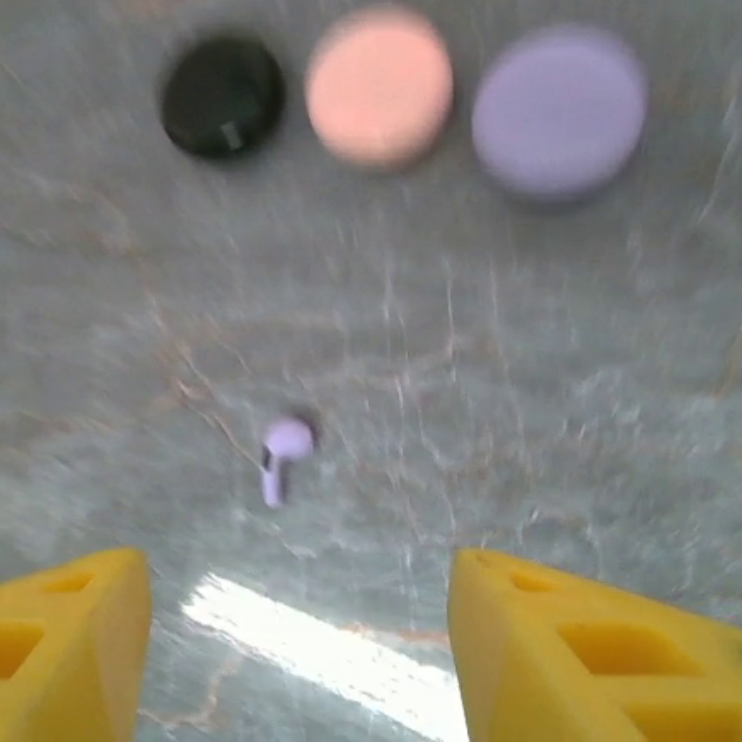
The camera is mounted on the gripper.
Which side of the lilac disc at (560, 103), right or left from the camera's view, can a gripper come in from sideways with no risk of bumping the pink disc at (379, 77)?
right
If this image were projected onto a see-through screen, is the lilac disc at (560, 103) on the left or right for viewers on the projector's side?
right
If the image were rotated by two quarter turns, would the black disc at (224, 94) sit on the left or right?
right
